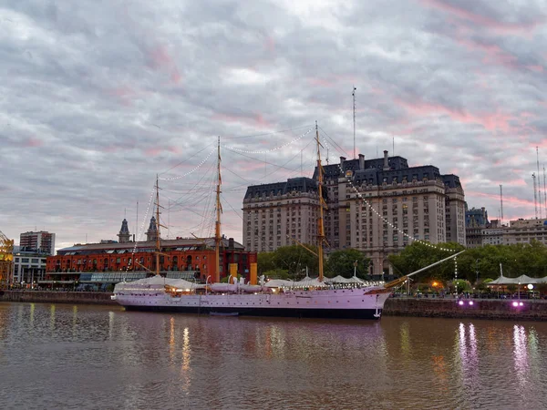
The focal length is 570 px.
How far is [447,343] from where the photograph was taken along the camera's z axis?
192ft

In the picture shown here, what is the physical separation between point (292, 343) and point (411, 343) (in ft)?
39.4

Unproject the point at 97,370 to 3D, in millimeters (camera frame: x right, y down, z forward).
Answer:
(-13202, 12383, 42688)

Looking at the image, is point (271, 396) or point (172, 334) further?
point (172, 334)

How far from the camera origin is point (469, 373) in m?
41.9

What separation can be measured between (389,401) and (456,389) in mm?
6014

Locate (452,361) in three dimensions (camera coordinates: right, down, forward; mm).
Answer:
(14761, 12883, 47000)

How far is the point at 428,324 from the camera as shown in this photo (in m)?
78.6

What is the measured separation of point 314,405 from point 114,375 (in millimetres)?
16041

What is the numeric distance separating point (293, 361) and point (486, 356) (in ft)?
56.1

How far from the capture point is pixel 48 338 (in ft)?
208

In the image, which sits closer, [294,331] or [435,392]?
[435,392]

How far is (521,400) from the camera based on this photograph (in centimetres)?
3353

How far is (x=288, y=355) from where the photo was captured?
4934 centimetres

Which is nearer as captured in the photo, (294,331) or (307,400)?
(307,400)

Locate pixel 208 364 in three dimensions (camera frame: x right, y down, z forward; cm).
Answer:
(-514, 1261, 4497)

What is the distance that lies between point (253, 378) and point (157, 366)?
9006mm

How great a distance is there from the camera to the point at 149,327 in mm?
77188

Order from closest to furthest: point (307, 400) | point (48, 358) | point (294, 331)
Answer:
point (307, 400) → point (48, 358) → point (294, 331)

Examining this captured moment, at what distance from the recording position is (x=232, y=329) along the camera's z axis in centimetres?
7344

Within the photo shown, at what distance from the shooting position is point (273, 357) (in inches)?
1905

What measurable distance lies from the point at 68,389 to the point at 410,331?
4501cm

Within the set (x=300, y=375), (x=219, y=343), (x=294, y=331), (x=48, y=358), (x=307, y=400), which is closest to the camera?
(x=307, y=400)
